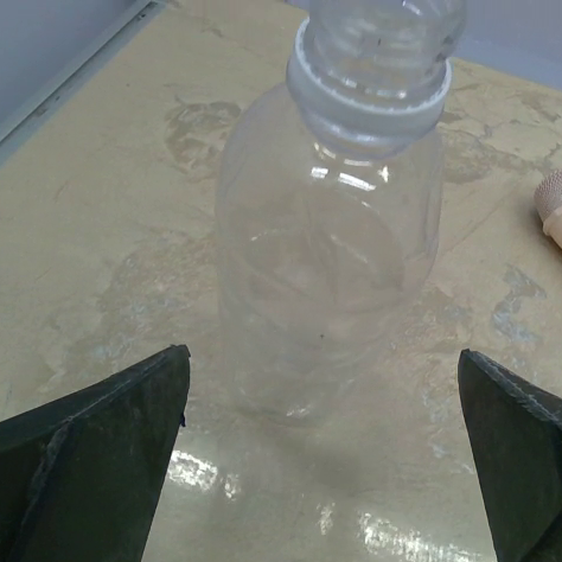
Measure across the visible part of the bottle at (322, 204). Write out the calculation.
Real size ≈ 15.4 cm
Edges: (217, 192), (438, 219)
Size in the image = √((438 - 217)² + (219 - 192)²) = 223 px
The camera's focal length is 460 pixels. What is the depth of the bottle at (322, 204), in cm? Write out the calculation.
Distance from the camera = focal length × real size / size in the image = 460 × 15.4 / 223 = 31.8 cm
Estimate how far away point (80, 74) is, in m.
0.369
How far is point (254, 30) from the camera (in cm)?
41.9
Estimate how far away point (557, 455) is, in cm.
8.0
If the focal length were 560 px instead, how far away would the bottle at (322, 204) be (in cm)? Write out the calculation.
Distance from the camera = focal length × real size / size in the image = 560 × 15.4 / 223 = 38.7 cm
